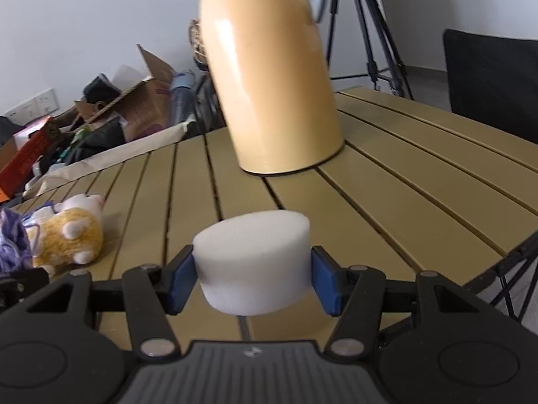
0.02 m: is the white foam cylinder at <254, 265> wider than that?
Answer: Yes.
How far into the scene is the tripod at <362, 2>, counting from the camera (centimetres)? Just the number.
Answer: 93.4
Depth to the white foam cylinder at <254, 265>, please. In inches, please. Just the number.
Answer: 4.5
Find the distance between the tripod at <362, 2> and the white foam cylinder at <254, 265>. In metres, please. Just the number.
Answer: 1.090
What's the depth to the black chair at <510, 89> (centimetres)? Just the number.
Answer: 39.5
